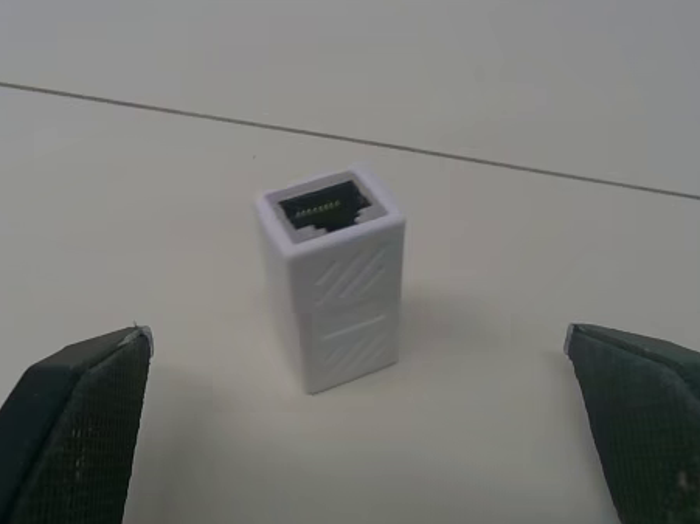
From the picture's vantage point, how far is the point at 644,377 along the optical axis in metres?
0.079

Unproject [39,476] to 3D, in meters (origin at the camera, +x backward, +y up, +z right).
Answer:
(-0.057, -0.021, -0.031)

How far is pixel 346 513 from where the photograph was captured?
9.5 centimetres

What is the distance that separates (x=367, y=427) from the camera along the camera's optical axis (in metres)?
0.108

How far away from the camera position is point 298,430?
0.107 m

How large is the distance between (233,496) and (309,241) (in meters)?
0.043

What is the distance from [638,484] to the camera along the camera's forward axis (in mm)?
79

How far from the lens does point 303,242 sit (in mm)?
92

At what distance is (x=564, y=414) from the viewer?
0.108 metres

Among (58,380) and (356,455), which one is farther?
(356,455)

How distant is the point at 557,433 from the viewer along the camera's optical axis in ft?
0.347

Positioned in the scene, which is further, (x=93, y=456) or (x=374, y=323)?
(x=374, y=323)

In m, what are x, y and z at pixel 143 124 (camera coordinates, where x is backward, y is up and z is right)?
(-0.184, 0.042, -0.063)

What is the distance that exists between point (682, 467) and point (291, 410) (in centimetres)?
6.3

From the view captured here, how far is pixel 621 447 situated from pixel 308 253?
0.051 meters

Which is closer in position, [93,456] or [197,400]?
[93,456]

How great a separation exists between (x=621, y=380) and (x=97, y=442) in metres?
0.069
